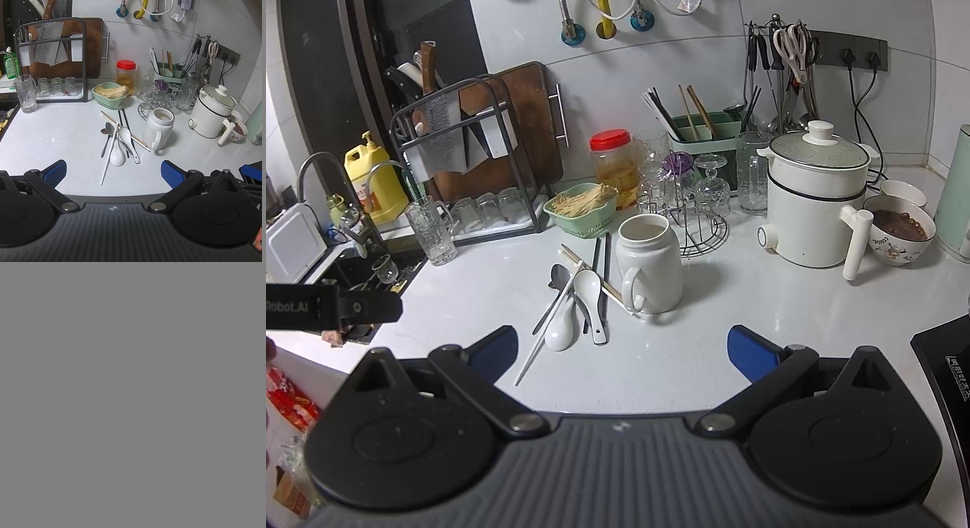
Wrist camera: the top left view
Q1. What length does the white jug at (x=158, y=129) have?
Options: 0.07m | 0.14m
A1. 0.14m

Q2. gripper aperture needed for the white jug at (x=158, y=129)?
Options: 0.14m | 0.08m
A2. 0.08m

